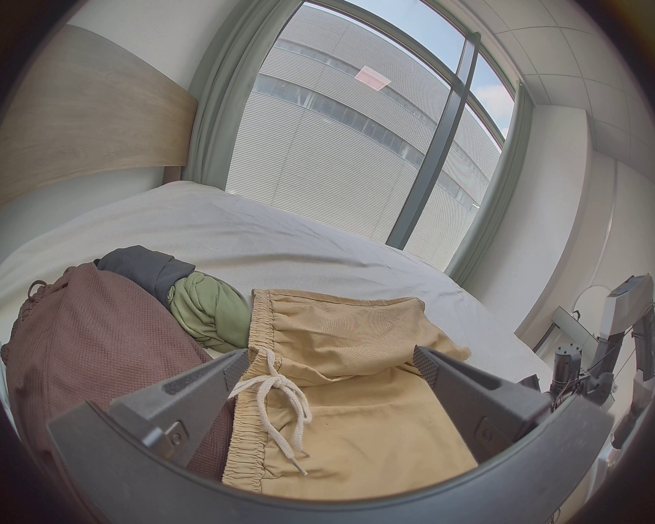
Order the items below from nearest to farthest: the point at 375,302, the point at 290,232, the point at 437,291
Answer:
the point at 375,302
the point at 290,232
the point at 437,291

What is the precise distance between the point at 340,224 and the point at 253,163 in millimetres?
739

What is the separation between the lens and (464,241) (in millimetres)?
1460

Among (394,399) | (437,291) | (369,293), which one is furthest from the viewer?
(437,291)

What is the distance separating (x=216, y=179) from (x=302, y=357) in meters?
1.091

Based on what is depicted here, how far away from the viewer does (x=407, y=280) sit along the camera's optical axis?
2.294 feet

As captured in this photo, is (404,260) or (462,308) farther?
(404,260)

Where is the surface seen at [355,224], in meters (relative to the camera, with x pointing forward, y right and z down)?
(1.360, 0.225, -0.292)

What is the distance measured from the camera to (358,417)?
0.546ft

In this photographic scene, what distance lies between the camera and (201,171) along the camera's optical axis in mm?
811

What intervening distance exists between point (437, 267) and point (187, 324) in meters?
1.978

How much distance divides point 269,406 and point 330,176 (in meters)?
1.245

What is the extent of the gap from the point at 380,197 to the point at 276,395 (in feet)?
4.617

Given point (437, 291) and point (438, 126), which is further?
point (438, 126)

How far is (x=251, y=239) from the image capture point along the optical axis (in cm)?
47.5

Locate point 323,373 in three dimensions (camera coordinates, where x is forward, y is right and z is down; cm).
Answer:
(18.3, -0.4, 12.9)

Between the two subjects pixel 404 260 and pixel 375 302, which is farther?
pixel 404 260

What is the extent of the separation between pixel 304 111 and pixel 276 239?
3.137ft

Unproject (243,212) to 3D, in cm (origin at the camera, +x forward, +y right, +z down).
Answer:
(68.3, -34.8, -21.0)

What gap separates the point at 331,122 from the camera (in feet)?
3.192

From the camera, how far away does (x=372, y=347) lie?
0.230 meters

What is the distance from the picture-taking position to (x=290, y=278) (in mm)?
387

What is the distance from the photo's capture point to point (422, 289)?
684 mm
